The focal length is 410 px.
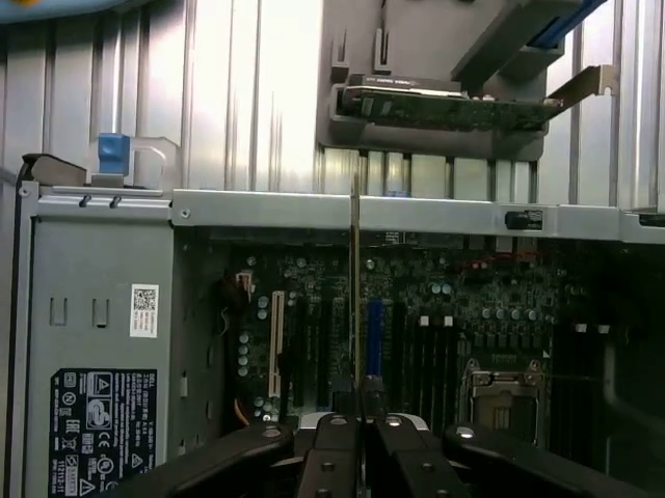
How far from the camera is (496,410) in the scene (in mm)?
354

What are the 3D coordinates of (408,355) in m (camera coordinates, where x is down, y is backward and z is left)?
(0.087, -0.352, -0.067)

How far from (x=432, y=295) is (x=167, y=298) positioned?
0.229 meters

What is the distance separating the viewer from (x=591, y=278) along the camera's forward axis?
0.363 meters

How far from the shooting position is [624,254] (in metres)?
0.344

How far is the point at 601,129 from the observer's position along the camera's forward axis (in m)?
0.383

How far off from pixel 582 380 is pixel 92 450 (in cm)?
37.6

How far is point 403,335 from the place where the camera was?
1.150 ft

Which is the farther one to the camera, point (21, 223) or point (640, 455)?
point (640, 455)

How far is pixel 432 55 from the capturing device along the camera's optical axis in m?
0.364

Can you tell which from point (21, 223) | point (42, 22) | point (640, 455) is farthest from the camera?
point (42, 22)

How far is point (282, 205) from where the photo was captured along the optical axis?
196mm

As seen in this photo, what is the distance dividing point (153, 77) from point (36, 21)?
107 millimetres

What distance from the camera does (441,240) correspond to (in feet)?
0.822

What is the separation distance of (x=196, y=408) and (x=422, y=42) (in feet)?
1.146

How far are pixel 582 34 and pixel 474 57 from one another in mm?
150

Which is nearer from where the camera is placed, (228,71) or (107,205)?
(107,205)

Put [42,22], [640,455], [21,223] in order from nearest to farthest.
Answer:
[21,223] → [640,455] → [42,22]

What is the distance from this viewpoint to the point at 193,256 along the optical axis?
235 mm

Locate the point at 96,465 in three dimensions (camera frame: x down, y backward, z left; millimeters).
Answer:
(103, -196, 114)

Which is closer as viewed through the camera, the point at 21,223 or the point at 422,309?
the point at 21,223

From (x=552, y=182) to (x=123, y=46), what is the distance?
1.336 feet

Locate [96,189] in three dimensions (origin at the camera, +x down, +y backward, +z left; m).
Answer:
(-0.031, -0.195, 0.113)
